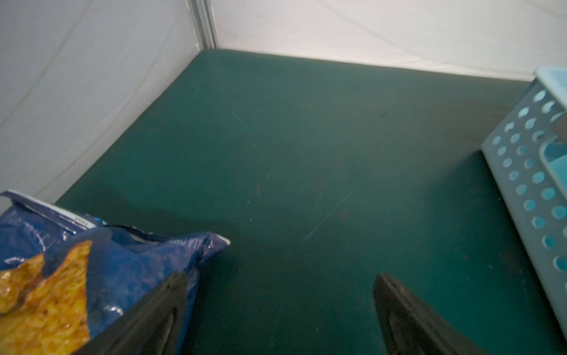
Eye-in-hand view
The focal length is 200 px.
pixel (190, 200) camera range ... 192 millimeters
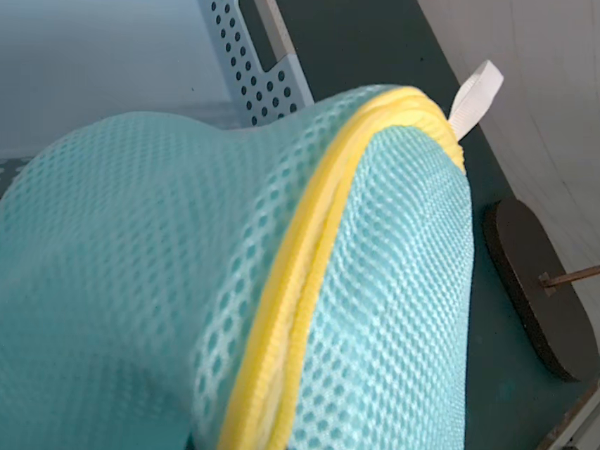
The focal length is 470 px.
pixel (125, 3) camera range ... 389 millimeters
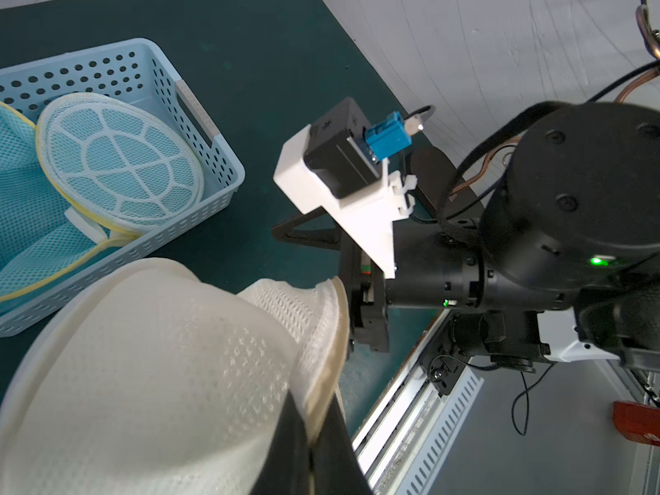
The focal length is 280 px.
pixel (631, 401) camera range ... 638 millimeters
